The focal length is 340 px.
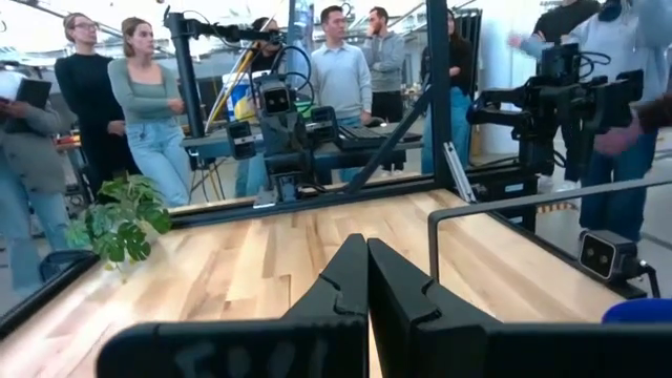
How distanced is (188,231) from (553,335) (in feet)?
2.571

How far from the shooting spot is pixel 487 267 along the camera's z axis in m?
0.496

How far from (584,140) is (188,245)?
0.860m

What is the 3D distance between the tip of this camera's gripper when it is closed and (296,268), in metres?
0.451

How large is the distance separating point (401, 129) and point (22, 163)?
2.101 m

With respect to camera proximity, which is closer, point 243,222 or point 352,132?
point 243,222

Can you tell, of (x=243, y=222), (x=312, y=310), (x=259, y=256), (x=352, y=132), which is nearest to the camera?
(x=312, y=310)

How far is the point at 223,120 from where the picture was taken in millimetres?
1381

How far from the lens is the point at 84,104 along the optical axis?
6.740 feet

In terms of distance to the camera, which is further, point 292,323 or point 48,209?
point 48,209

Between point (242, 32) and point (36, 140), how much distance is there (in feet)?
4.731

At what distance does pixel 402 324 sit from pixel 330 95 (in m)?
2.710

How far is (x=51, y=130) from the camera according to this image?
186.6cm

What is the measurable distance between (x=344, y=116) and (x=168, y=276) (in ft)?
7.629

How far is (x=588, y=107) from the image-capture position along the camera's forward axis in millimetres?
695

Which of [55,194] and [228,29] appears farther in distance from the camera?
[55,194]

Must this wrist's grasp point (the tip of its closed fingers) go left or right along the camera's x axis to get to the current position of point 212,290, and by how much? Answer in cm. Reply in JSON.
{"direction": "left", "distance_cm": 20.2}

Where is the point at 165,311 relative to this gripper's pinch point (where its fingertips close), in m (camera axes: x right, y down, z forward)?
(-0.256, 0.150, 0.369)

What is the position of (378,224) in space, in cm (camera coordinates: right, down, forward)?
(7.6, 6.1, 65.2)

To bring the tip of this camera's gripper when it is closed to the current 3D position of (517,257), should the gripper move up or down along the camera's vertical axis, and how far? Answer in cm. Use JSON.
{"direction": "down", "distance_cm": 7.9}

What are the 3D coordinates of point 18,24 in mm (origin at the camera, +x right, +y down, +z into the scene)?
(-3197, -1671, 3371)

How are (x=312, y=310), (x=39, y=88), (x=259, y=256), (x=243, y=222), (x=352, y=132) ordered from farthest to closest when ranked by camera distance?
(x=39, y=88) > (x=352, y=132) > (x=243, y=222) > (x=259, y=256) > (x=312, y=310)

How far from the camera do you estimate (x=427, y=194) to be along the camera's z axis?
78.2 cm

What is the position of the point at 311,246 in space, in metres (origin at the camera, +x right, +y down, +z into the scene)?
(-0.049, 0.096, 0.604)

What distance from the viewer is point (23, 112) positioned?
5.710 ft

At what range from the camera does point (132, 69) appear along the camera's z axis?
198.6 cm

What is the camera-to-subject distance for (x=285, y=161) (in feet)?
2.451
